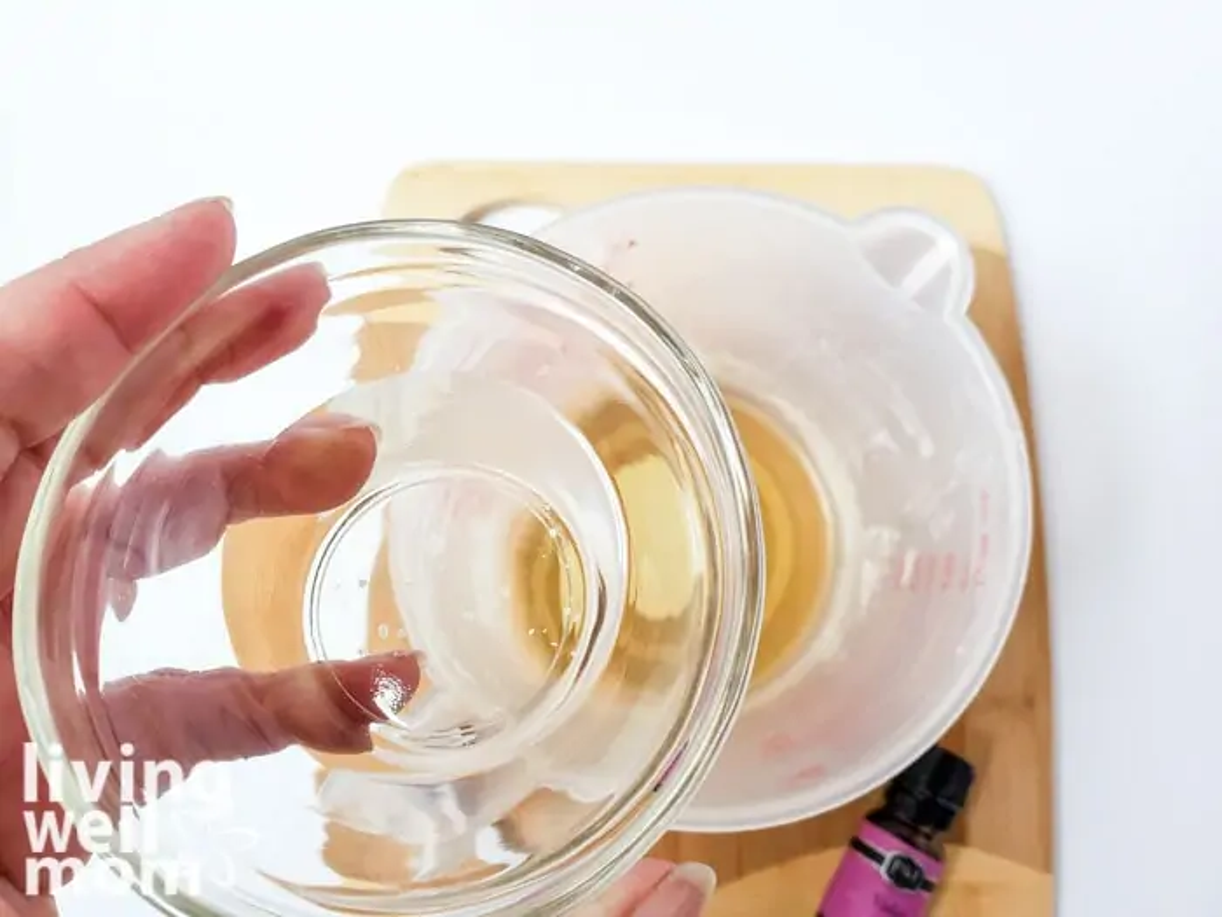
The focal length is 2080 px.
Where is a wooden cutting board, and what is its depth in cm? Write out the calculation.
Location: (1020, 676)
Endpoints: (695, 168), (1004, 912)
Apparent span = √((1004 - 695)² + (912 - 168)²) = 806 px
Actual span ≈ 18.1 cm
Distance = focal length × actual span / apparent span = 2080 × 18.1 / 806 = 46.7 cm
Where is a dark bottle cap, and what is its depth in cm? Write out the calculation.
Location: (933, 790)
Endpoints: (898, 813), (966, 762)
Apparent span = √((966 - 898)² + (813 - 762)²) = 85 px
Actual span ≈ 1.8 cm
Distance = focal length × actual span / apparent span = 2080 × 1.8 / 85 = 44.0 cm
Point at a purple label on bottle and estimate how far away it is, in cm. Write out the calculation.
Location: (880, 879)
Endpoints: (824, 895), (941, 865)
Apparent span = √((941 - 824)² + (895 - 865)²) = 121 px
Actual span ≈ 2.6 cm
Distance = focal length × actual span / apparent span = 2080 × 2.6 / 121 = 44.7 cm
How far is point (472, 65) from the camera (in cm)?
49.3
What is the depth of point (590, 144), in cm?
48.9
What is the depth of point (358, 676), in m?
0.44
